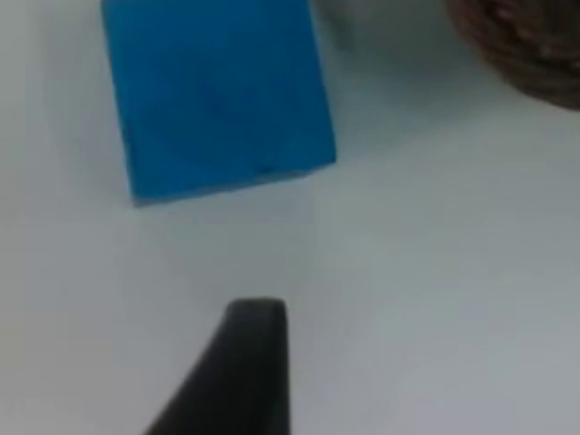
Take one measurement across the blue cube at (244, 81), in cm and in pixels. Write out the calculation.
Physical size ~ 4.8 cm
Edges: (117, 101), (322, 69)
Apparent size = sqrt((322 - 117)**2 + (101 - 69)**2) = 207 px
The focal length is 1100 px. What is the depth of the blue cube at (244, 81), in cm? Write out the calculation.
Distance from the camera = focal length * physical size / apparent size = 1100 * 4.8 / 207 = 25.5 cm
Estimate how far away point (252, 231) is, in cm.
29.9
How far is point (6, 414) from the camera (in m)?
0.281
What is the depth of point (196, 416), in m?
0.090
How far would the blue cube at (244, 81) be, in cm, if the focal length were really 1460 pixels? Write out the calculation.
Distance from the camera = focal length * physical size / apparent size = 1460 * 4.8 / 207 = 33.9 cm
